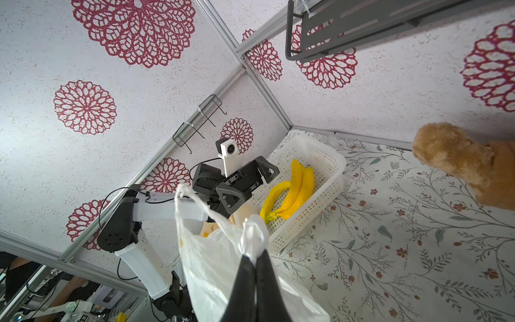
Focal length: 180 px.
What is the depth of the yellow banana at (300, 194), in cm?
52.7
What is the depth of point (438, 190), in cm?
37.9
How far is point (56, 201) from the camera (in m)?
0.648
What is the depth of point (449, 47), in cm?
30.9
